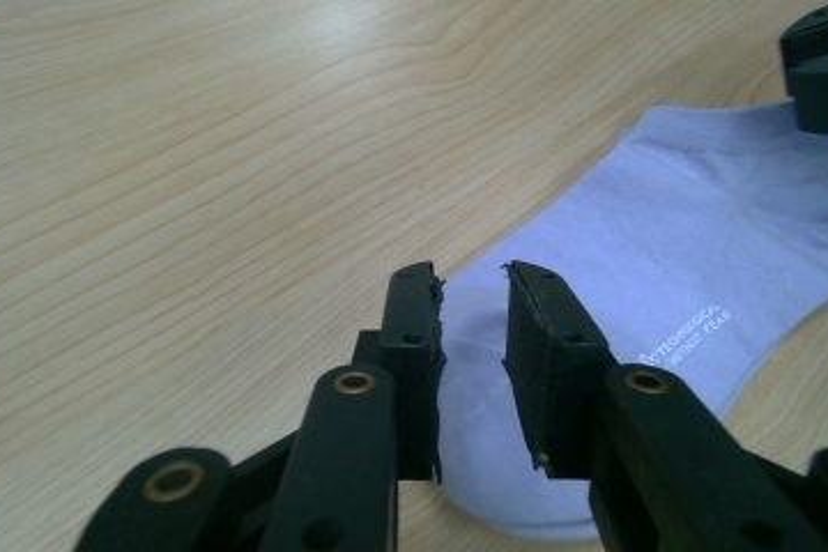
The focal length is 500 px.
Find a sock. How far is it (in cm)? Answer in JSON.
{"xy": [730, 221], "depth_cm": 18.3}
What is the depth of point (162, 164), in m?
0.181
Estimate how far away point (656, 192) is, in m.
0.186
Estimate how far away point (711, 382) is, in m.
0.154
